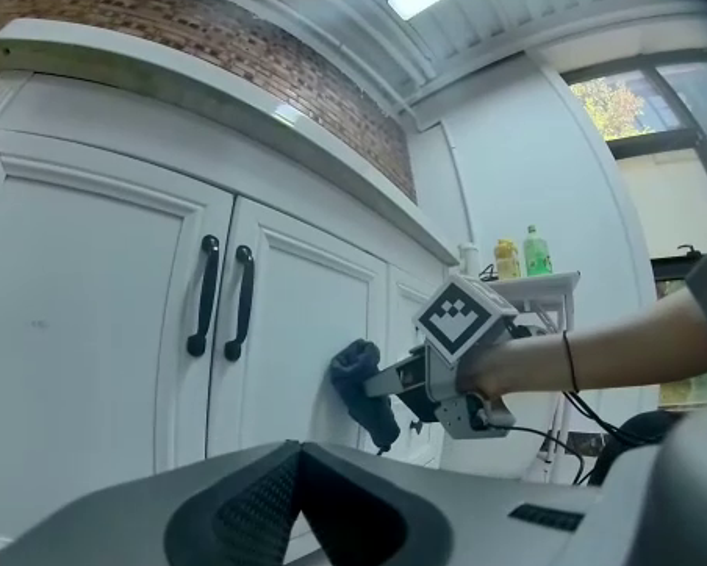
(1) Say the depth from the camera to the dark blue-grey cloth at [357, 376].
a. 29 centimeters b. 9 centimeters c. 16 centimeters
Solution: a
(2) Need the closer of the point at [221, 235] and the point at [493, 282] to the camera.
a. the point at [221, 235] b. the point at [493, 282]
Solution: a
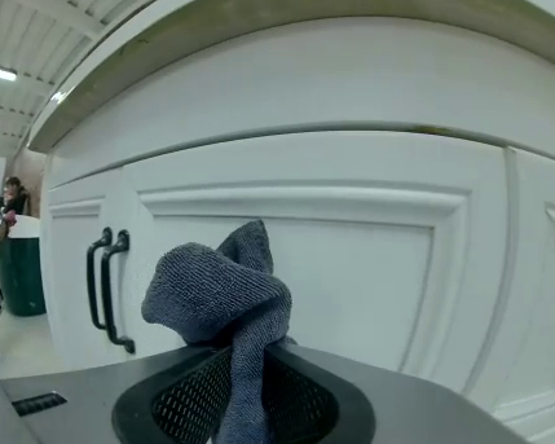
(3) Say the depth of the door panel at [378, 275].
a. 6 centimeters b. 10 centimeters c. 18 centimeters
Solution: b
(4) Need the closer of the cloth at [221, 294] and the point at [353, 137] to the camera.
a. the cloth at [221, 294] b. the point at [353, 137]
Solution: a
